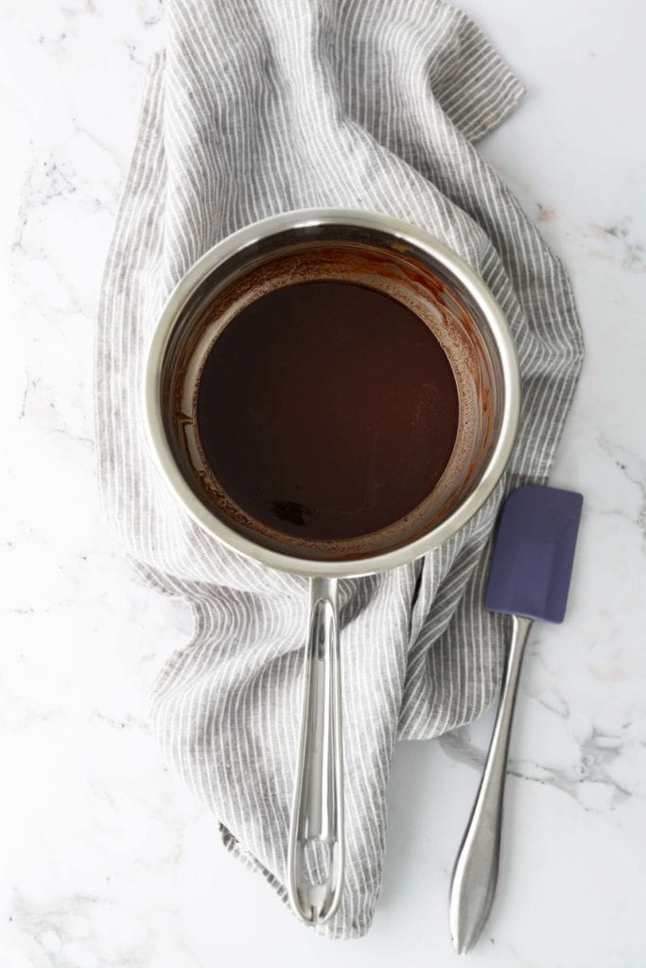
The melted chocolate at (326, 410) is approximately 13.5 centimeters in width.
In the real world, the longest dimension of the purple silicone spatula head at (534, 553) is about 7.5 centimeters.
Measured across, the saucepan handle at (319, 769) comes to 2.1 centimeters.
